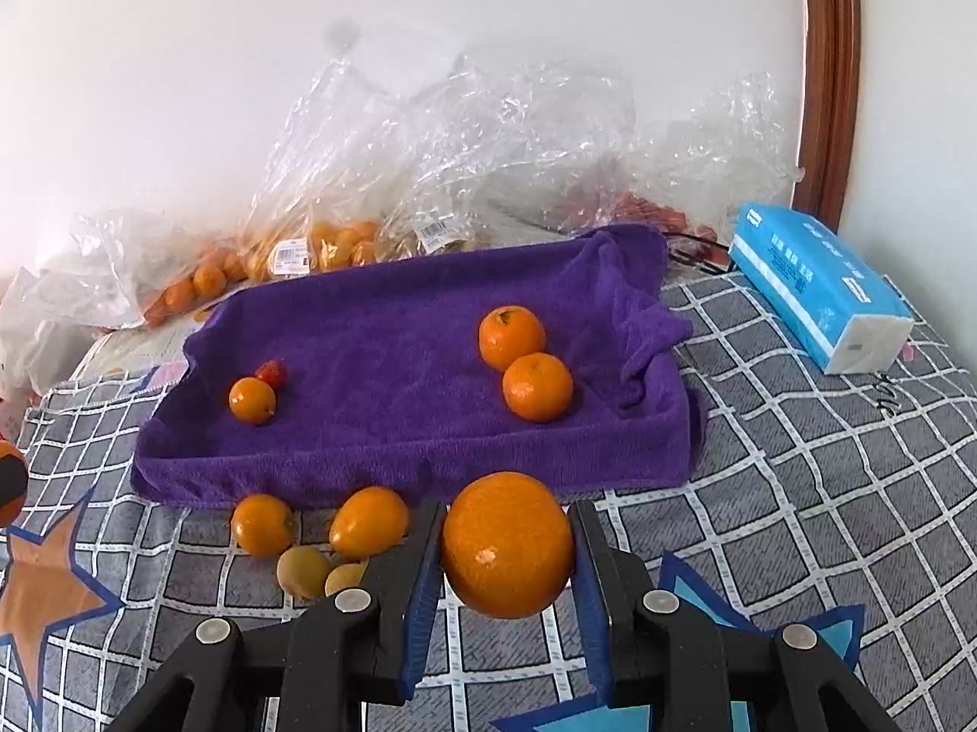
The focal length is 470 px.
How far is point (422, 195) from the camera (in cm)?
39.2
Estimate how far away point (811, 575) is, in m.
0.168
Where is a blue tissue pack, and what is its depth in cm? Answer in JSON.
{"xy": [849, 318], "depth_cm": 23.6}
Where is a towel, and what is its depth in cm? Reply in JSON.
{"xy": [390, 396], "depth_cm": 29.6}
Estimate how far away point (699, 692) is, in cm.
5.4
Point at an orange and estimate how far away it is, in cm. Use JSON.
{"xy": [508, 543], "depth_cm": 9.7}
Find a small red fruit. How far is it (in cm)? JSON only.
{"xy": [272, 373], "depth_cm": 29.8}
